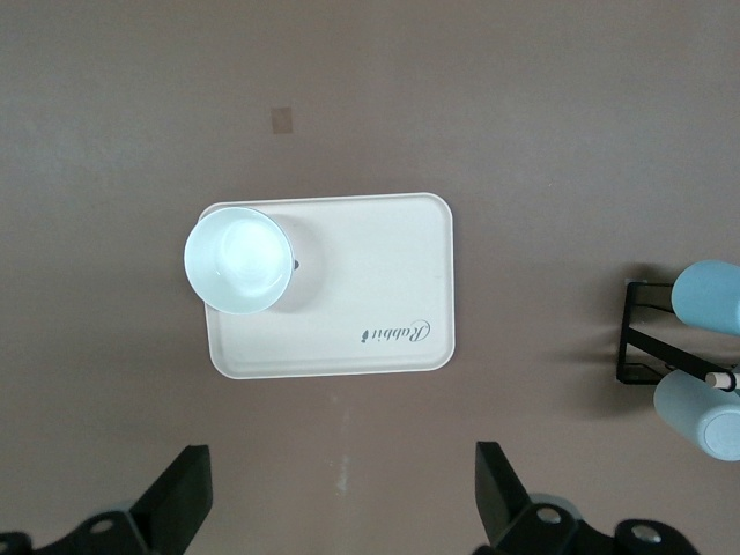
Robot, how far forward along the approach axis is the light blue cup at (705,297) from your fingertips?
Answer: 0.286 metres
sideways + vertical offset from gripper axis to the light blue cup at (705,297)
Answer: Right 0.344 metres, up 0.022 metres
